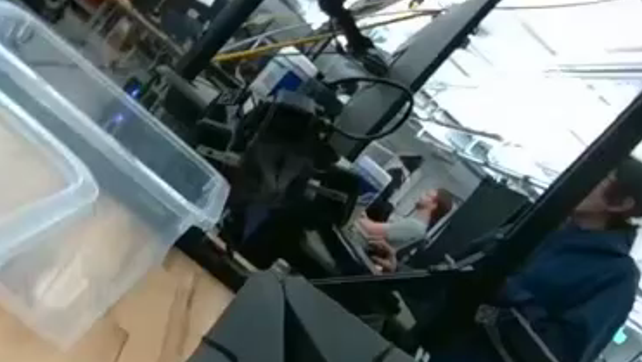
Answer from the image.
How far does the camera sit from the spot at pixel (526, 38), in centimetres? 475
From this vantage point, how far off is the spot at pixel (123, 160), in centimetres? 34
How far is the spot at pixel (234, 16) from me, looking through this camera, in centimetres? 107
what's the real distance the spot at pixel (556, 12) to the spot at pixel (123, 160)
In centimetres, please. 468
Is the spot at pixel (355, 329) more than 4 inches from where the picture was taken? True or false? False
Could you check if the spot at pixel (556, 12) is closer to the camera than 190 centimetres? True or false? False
